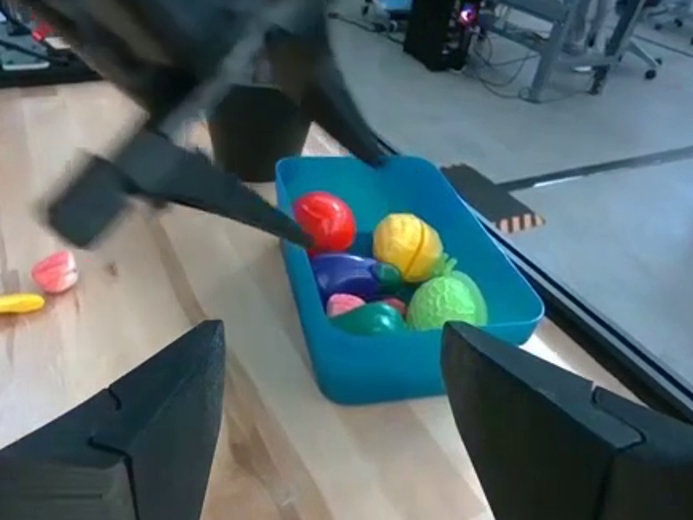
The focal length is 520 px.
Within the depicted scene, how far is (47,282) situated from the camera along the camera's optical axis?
1.056 feet

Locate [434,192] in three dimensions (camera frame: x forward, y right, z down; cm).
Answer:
(40.0, 6.5, -5.1)

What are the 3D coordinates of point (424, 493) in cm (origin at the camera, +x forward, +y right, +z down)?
(27.2, 3.9, 11.9)

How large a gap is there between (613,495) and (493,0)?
371.2 centimetres

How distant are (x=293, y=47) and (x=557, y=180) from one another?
239.9 cm

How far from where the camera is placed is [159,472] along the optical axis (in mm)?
64

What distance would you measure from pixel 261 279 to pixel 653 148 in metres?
2.973

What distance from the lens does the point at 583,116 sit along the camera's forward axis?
3037 mm

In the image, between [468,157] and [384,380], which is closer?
[384,380]

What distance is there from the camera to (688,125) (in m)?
3.082

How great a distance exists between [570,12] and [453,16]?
2.127 ft

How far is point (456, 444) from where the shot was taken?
0.977 ft

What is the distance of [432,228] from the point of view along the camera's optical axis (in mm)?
398

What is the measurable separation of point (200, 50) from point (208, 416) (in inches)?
5.41

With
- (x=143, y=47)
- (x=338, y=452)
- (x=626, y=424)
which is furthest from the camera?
(x=338, y=452)

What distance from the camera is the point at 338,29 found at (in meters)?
3.728

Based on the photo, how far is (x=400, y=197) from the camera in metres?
0.425

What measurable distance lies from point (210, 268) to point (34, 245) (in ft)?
0.434

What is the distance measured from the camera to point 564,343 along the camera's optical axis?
0.372 metres

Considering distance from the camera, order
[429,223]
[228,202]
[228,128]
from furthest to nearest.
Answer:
[228,128] > [429,223] > [228,202]

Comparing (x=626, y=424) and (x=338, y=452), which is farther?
(x=338, y=452)

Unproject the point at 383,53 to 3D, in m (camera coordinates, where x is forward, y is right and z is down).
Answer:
(3.542, 0.241, -1.397)

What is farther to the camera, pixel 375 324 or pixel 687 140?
pixel 687 140
